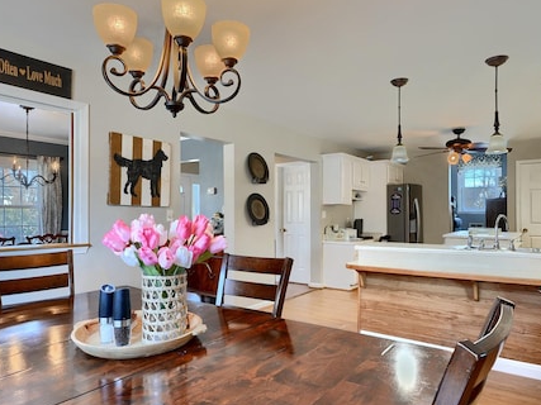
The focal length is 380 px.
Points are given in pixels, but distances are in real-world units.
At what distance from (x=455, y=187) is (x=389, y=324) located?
4.91m

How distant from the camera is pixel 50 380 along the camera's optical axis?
0.98 m

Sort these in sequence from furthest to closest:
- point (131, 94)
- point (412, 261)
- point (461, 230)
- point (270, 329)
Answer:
point (461, 230)
point (412, 261)
point (131, 94)
point (270, 329)

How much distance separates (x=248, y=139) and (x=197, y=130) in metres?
0.83

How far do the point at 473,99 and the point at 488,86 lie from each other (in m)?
0.42

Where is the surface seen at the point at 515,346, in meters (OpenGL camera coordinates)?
(1.86, -1.10, -2.86)

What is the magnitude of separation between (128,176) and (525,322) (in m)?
3.36

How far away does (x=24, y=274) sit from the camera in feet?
8.85

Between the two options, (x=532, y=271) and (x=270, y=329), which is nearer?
(x=270, y=329)

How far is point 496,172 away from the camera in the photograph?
22.8ft

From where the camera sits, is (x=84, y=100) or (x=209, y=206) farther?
(x=209, y=206)

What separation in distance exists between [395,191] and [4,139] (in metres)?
6.56

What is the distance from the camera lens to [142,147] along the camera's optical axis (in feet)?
11.0

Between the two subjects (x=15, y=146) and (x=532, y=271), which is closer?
(x=532, y=271)

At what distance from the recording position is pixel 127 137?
3.24 metres

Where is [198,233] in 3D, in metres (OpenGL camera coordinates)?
(-0.24, -0.10, -1.25)

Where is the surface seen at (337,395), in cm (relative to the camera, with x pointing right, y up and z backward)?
(16, -47, -91)

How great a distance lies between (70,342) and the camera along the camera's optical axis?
127cm

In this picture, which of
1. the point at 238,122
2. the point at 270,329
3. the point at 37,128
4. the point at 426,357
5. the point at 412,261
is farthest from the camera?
the point at 37,128

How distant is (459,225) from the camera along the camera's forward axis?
7.34 meters

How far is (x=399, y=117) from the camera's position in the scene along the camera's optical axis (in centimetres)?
476

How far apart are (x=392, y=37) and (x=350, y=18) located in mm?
444

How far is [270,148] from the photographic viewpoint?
4964mm
